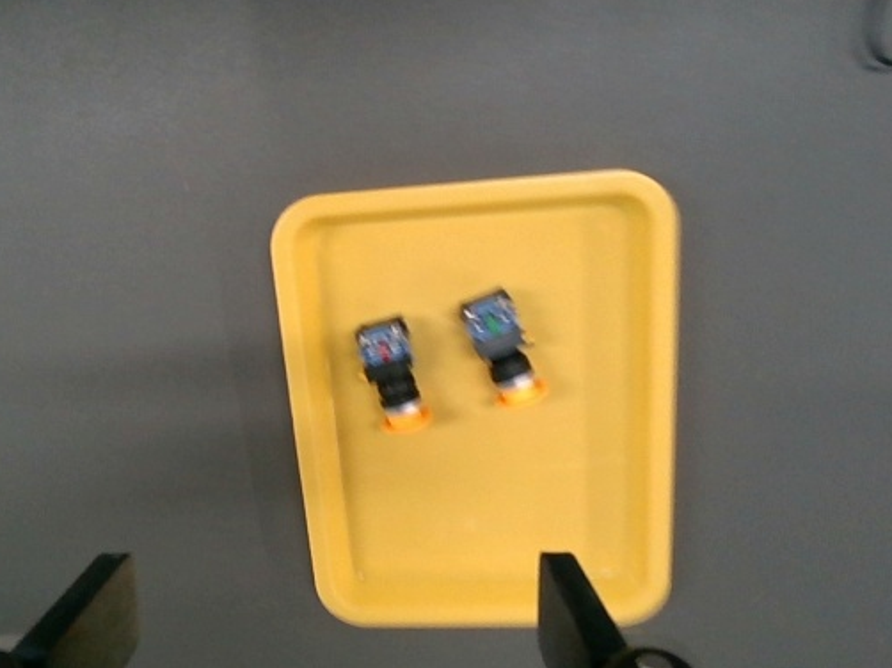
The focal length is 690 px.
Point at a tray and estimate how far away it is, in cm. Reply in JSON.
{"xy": [432, 519], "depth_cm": 54.0}
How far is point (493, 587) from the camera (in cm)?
54.1
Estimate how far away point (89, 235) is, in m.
0.515
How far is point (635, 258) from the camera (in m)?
0.464
